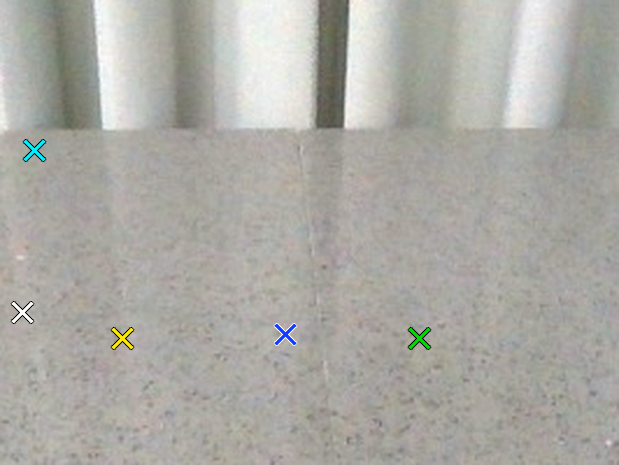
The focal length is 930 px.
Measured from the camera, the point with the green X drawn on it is 17.0 inches away.
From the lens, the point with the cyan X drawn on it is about 24.7 inches away.
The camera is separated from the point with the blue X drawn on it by 16.9 inches.
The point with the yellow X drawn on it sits 16.5 inches from the camera.
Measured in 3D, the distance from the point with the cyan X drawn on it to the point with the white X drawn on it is 8.6 inches.
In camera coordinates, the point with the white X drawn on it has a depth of 17.2 inches.
